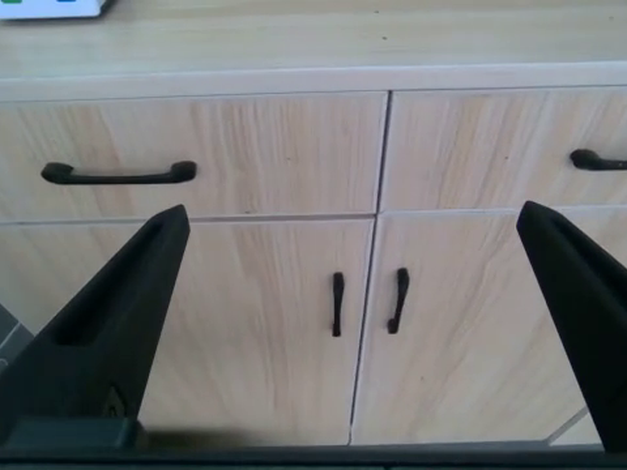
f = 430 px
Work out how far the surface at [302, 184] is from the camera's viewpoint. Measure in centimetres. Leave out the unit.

40.5

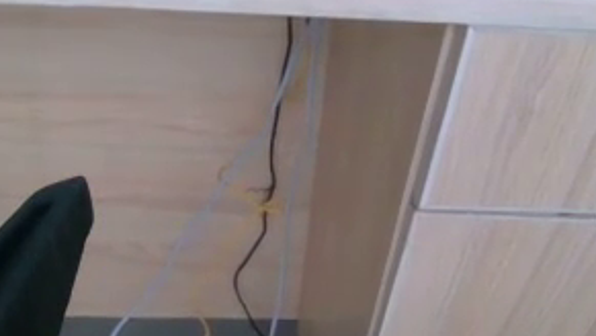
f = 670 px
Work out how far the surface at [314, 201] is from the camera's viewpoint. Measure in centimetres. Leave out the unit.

100.1

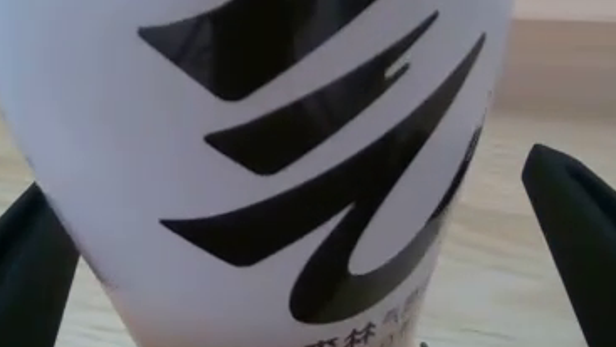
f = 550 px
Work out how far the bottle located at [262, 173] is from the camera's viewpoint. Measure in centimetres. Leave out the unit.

5.5

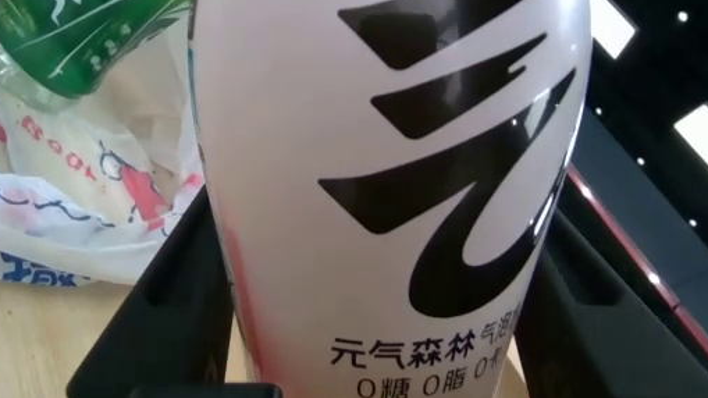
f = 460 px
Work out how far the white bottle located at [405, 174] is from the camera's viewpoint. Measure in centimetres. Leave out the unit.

6.0

